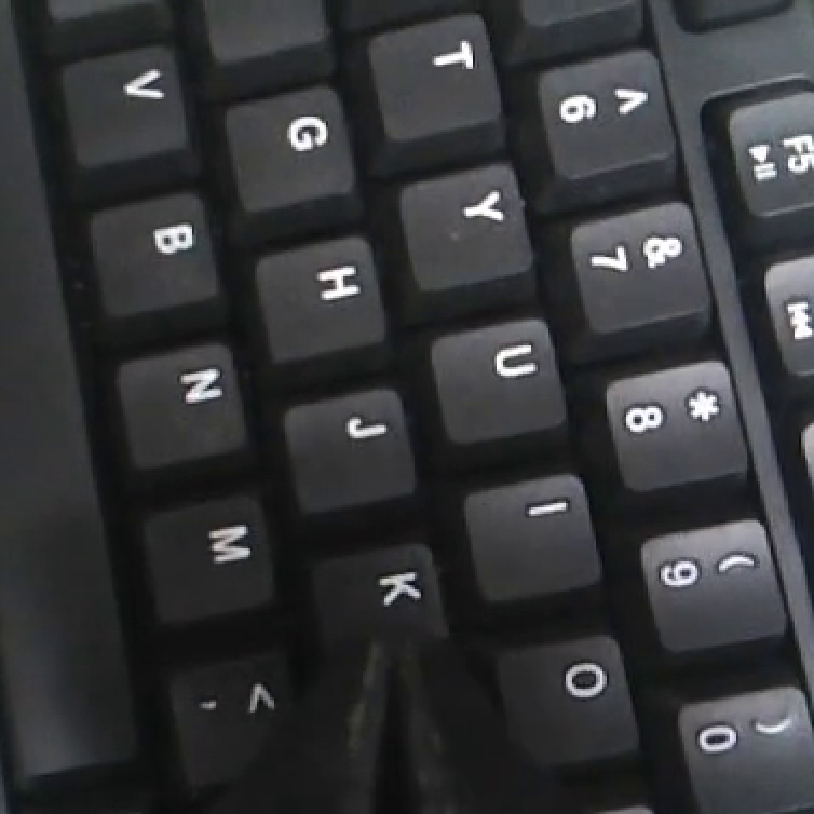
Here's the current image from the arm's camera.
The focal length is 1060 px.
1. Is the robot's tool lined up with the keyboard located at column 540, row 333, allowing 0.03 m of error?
no
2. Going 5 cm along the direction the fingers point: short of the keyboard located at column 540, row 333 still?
no
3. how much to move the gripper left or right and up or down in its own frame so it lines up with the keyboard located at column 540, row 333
right by 0.018 m, up by 0.046 m
